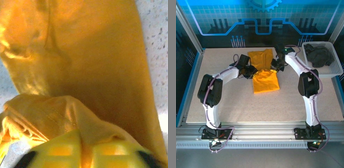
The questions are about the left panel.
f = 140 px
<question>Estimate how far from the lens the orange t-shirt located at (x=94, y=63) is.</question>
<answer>158 millimeters</answer>
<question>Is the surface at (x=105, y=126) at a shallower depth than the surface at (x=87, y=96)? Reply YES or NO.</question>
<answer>YES</answer>
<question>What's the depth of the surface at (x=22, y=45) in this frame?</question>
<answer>184 millimeters</answer>
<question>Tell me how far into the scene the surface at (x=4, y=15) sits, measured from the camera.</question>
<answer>167 millimeters</answer>
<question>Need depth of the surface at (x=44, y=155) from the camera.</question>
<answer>59 millimeters</answer>
